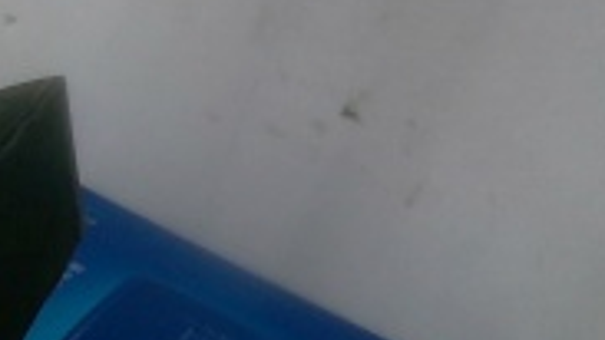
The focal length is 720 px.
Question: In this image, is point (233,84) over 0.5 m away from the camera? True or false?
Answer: False

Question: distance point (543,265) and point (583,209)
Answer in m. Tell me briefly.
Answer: The straight-line distance between point (543,265) and point (583,209) is 0.027 m.

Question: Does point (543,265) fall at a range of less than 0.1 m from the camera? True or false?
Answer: False

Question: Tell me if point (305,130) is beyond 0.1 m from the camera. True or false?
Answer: True

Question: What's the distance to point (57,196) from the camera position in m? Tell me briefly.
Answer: Point (57,196) lies at roughly 0.092 m from the camera.

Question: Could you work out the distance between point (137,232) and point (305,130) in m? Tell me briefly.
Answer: Straight-line distance, point (137,232) to point (305,130): 0.081 m.

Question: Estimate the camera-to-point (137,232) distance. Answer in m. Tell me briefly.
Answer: From where the picture was taken, point (137,232) is about 0.299 m away.

